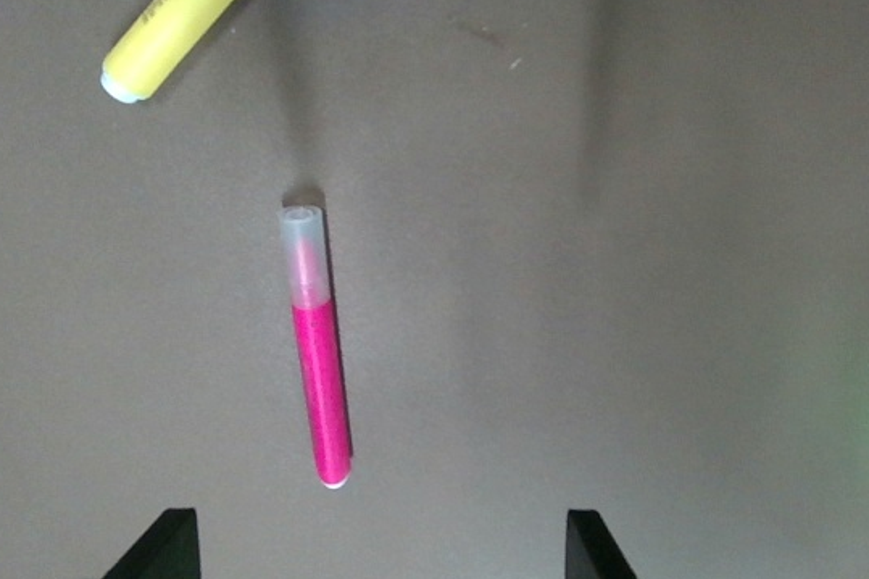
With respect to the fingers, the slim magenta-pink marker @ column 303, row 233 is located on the left.
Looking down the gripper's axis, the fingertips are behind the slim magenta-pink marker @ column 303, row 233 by 6cm.
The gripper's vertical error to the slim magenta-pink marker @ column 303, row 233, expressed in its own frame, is 8cm up.
